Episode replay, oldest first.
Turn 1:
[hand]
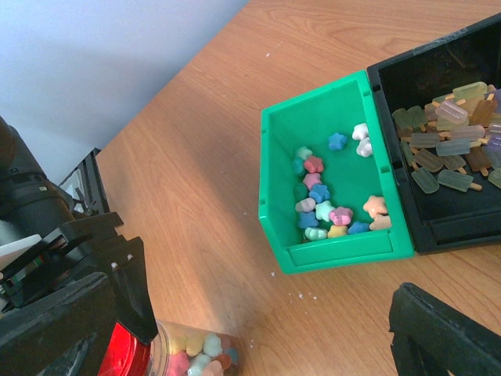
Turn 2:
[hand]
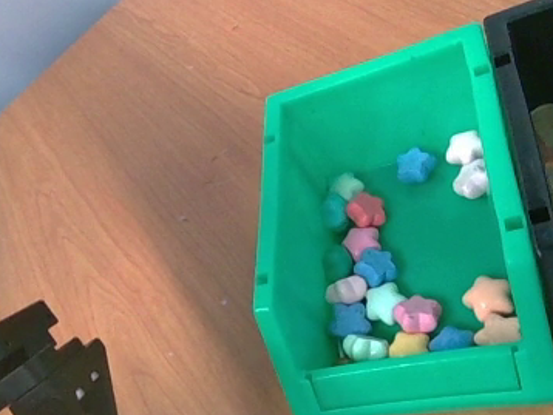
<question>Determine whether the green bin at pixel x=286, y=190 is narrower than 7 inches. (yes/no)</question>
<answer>Yes</answer>
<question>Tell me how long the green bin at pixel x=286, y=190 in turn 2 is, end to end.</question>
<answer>About 7.3 inches</answer>
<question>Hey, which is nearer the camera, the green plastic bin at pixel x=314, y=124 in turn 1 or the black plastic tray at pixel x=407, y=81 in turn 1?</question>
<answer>The black plastic tray</answer>
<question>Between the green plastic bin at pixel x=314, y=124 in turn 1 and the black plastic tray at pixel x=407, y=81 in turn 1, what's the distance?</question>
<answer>About 4.2 inches</answer>
